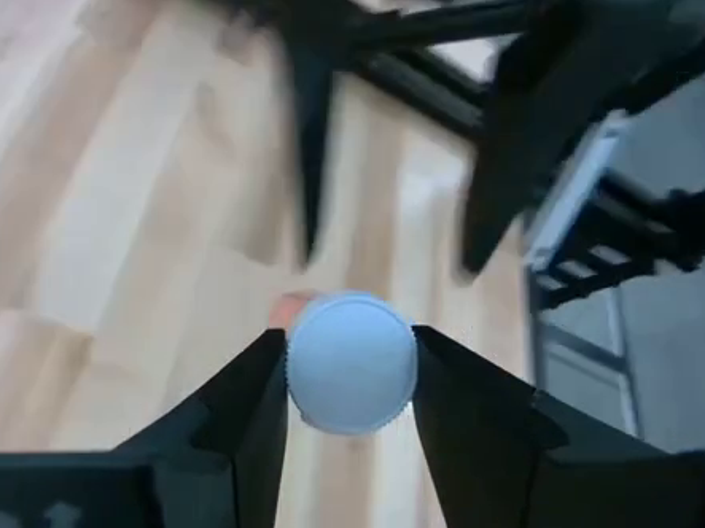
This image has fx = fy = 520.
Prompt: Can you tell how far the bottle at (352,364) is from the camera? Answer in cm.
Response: 9.7 centimeters

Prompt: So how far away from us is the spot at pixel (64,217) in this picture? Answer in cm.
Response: 26.7 centimeters

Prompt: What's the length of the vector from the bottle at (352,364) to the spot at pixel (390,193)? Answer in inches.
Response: 13.3 inches

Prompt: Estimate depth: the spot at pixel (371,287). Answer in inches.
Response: 14.7 inches

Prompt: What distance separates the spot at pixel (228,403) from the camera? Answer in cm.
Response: 7.0 centimeters

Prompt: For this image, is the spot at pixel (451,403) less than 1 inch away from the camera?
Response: No

